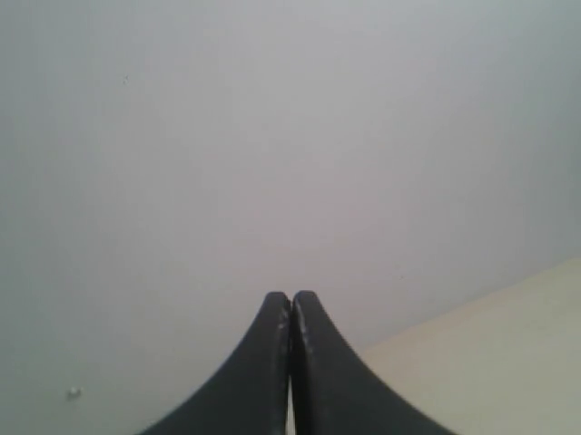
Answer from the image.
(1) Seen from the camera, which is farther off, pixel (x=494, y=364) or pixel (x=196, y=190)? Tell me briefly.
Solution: It's pixel (x=196, y=190).
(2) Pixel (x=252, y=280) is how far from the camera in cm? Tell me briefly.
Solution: That's 67.7cm.
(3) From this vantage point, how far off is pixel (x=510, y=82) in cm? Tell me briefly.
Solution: Depth: 62.1cm.
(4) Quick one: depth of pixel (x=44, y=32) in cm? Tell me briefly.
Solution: About 62.2cm from the camera.
